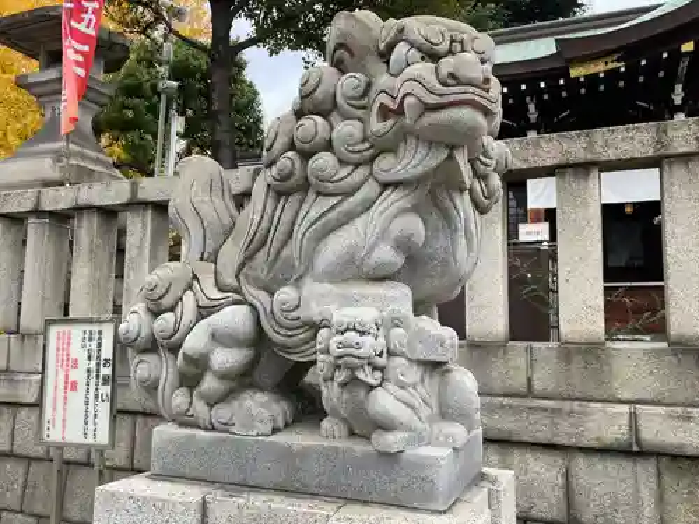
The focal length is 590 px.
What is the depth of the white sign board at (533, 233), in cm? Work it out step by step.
Edge pixels: (517, 232), (549, 231)
Real size ~ 34.4 cm
Apparent size = sqrt((549 - 517)**2 + (232 - 231)**2) = 32 px
Distance from the camera = focal length * real size / apparent size = 590 * 34.4 / 32 = 634.2 cm
